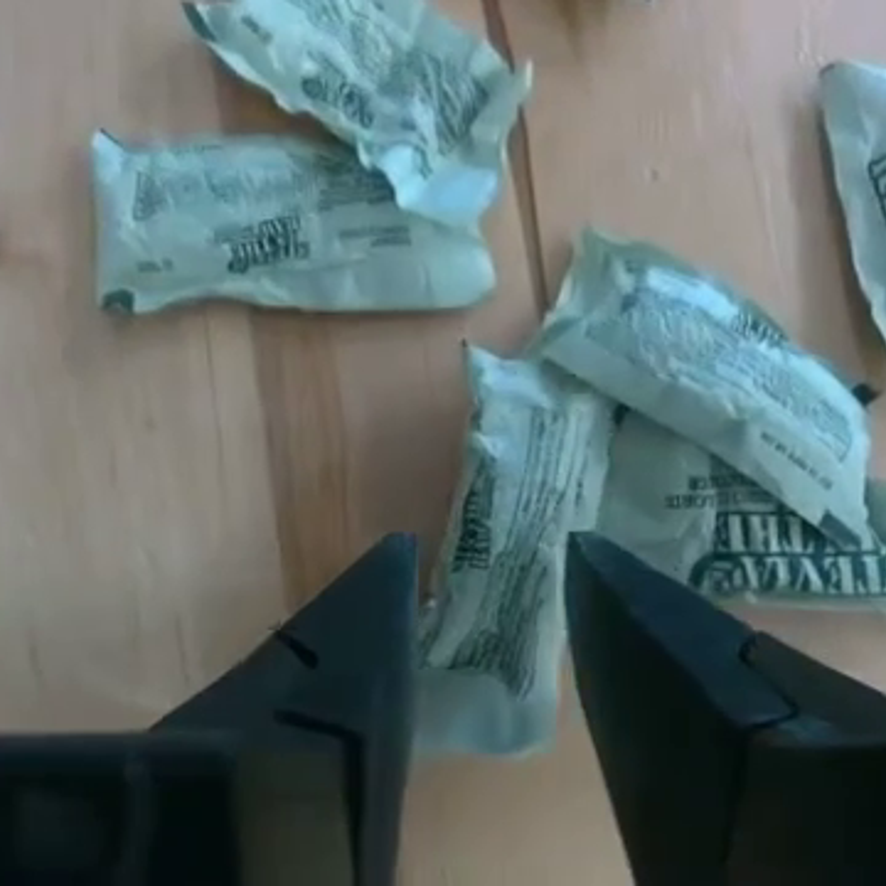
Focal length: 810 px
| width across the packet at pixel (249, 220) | 0.025 m |
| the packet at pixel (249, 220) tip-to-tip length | 0.047 m |
